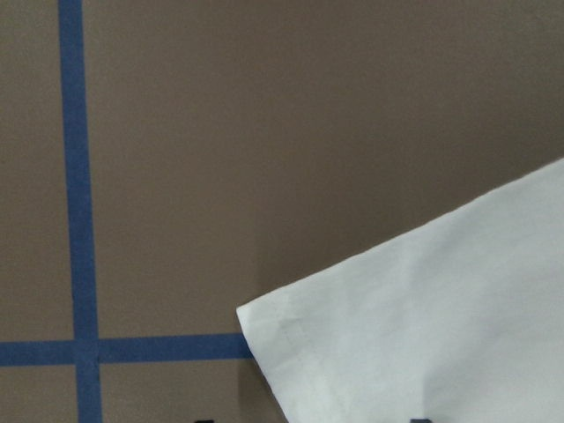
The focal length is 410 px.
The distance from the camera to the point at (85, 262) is 0.164 meters.
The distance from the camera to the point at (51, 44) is 0.166 meters.
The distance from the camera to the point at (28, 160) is 0.166 meters.
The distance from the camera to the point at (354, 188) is 0.159 meters.
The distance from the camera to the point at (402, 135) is 0.158 meters.
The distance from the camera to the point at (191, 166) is 0.162 meters.
